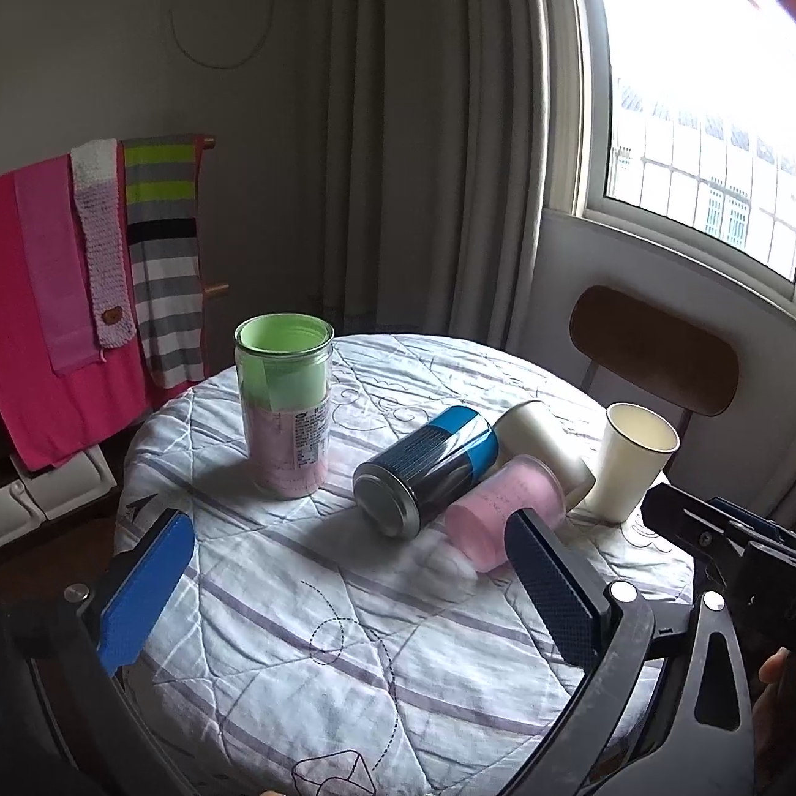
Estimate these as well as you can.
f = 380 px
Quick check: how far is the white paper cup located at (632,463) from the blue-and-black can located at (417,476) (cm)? approximately 16.8 cm
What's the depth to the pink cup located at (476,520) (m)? approximately 0.214 m
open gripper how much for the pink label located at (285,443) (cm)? approximately 5.9 cm
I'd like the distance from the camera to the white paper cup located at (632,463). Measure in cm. approximately 22.1 cm
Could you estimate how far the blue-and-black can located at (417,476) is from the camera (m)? approximately 0.235 m
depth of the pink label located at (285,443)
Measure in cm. approximately 25.7 cm
